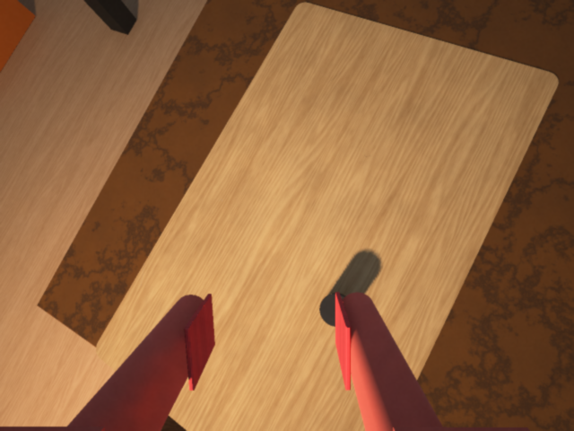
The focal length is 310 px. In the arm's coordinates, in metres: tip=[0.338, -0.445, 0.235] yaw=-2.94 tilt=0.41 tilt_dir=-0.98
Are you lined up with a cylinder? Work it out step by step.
Cylinder: at (329, 309)
Where the gripper would land: (324, 295)
Gap right in the picture ≈ 0.007 m
Gap up in the picture ≈ -0.011 m
Picture right, in the arm's axes = (cos(yaw), sin(yaw)) = (cos(-2.94), sin(-2.94)) = (-0.980, -0.200)
Picture up, in the arm's axes = (-sin(yaw), cos(yaw)) = (0.200, -0.980)
Move = gap right · picture right + gap up · picture up = 0.007 · (-0.980, -0.200) + (-0.011) · (0.200, -0.980) = (-0.009, 0.009) m
Goal = tip + move = (0.338, -0.445) + (-0.009, 0.009) = (0.329, -0.436) m
Distance to move = √((-0.009)² + 0.009²) = 0.013 m
Lined up (within 0.02 m)? 0.013 < 0.02, so yes
